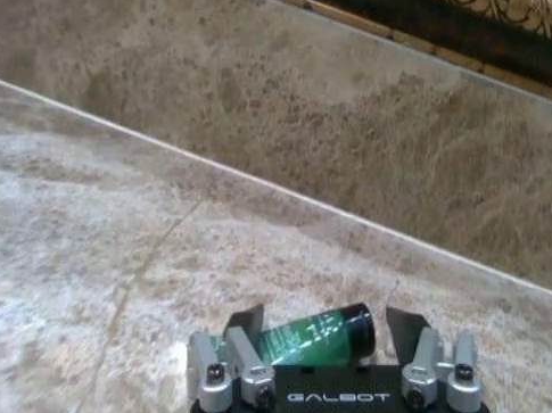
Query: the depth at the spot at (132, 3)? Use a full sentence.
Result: The spot at (132, 3) has a depth from the camera of 33.6 cm.
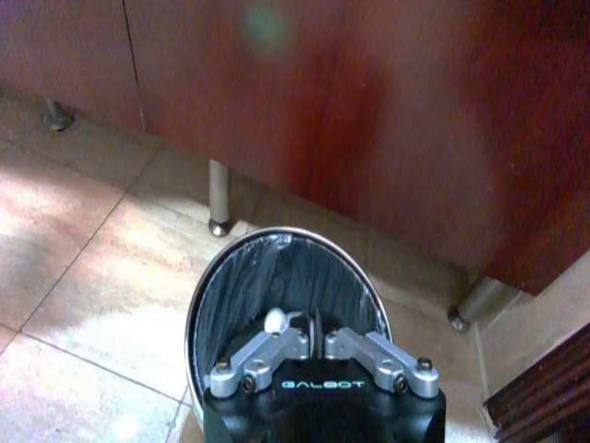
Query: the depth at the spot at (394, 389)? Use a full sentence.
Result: The spot at (394, 389) has a depth from the camera of 11.9 cm.
